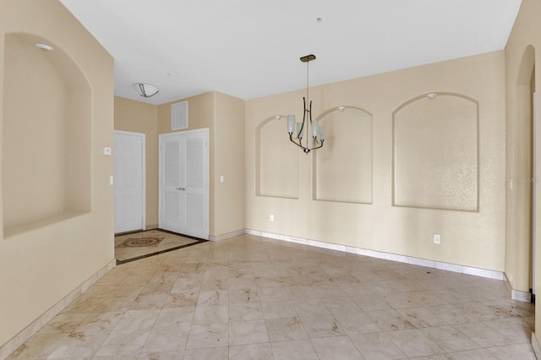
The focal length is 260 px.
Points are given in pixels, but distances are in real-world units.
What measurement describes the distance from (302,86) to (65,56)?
3203 mm

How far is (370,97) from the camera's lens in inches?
153

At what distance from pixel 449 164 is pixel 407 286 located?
1.67 meters

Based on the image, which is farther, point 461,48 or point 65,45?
point 461,48

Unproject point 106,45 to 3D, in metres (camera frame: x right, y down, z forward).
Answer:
(-1.92, -1.58, 3.04)

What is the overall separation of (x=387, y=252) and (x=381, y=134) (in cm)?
171

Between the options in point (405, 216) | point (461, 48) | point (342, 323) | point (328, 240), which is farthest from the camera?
point (328, 240)

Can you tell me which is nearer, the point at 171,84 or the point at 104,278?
the point at 104,278

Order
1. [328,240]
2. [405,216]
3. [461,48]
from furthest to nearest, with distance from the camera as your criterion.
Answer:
[328,240], [405,216], [461,48]

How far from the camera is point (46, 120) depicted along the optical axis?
2.52 meters

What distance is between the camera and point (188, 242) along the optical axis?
4.60m

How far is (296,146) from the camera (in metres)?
4.72

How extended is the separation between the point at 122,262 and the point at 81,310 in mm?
1260

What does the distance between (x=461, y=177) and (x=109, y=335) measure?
4.08m

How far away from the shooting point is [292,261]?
3.69 metres

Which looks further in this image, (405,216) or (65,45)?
(405,216)

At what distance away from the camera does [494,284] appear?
115 inches

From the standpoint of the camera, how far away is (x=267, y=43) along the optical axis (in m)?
3.00

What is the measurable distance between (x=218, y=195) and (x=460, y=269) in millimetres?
3761

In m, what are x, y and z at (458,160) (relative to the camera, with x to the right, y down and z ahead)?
(2.40, -0.25, 3.31)

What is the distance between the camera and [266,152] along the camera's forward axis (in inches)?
202

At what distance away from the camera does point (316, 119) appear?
4.42 m

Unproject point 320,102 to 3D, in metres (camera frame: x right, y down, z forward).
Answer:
(0.84, -1.30, 4.35)
